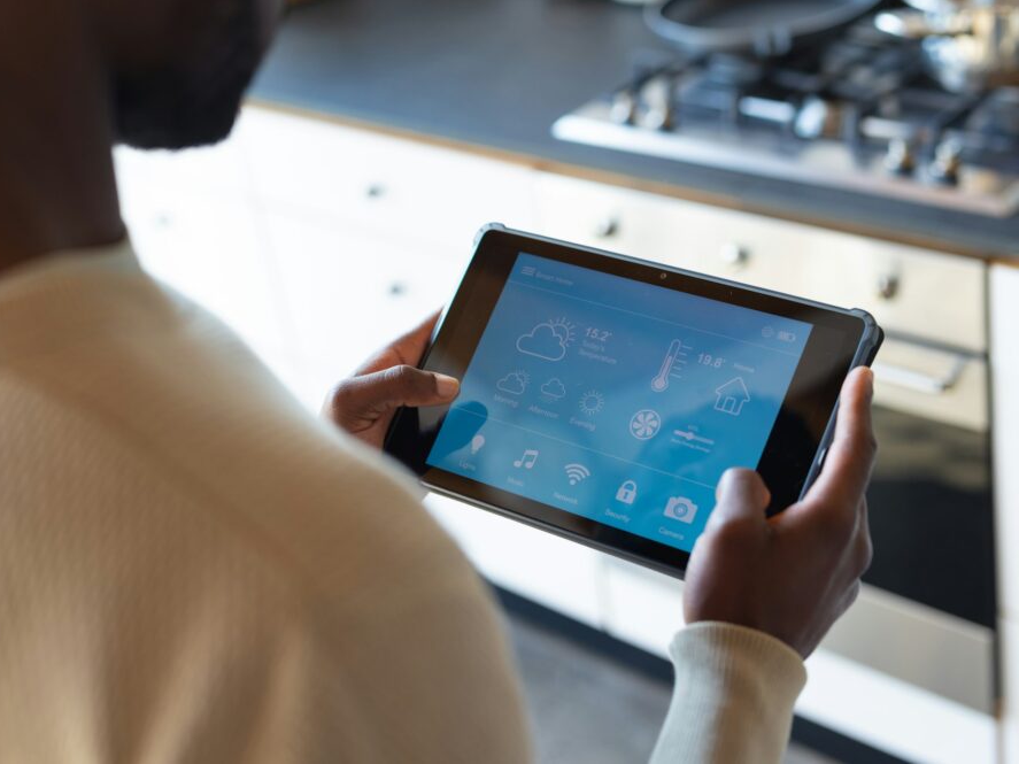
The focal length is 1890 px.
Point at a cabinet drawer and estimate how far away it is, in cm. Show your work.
Location: (777, 256)
Edges: (537, 195), (981, 306)
Size in the image = √((981 - 537)² + (306 - 195)²) = 458 px
Real size ≈ 48.0 cm
Depth = focal length × real size / size in the image = 1890 × 48.0 / 458 = 198.1 cm
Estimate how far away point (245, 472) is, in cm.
104.6
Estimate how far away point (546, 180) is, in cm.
219.3
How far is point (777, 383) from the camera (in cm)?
145.4
